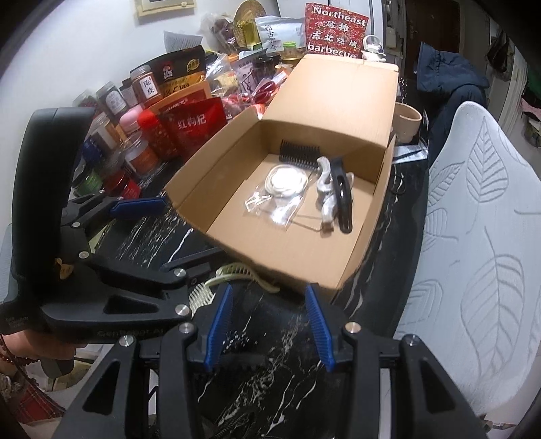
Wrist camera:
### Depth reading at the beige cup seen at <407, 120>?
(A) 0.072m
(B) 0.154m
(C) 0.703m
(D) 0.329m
(D) 0.329m

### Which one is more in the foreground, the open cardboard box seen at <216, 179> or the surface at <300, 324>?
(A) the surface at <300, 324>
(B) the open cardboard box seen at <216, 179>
(A) the surface at <300, 324>

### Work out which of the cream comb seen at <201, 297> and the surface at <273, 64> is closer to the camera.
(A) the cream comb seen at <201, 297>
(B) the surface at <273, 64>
(A) the cream comb seen at <201, 297>

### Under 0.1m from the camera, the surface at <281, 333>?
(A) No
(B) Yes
(A) No

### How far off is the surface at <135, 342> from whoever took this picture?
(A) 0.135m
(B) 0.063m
(B) 0.063m

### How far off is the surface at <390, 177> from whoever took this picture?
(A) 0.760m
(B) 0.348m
(B) 0.348m

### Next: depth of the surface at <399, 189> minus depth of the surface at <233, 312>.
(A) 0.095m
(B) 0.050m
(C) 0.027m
(B) 0.050m

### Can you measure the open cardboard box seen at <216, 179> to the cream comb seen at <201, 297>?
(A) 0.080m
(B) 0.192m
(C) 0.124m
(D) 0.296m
(B) 0.192m

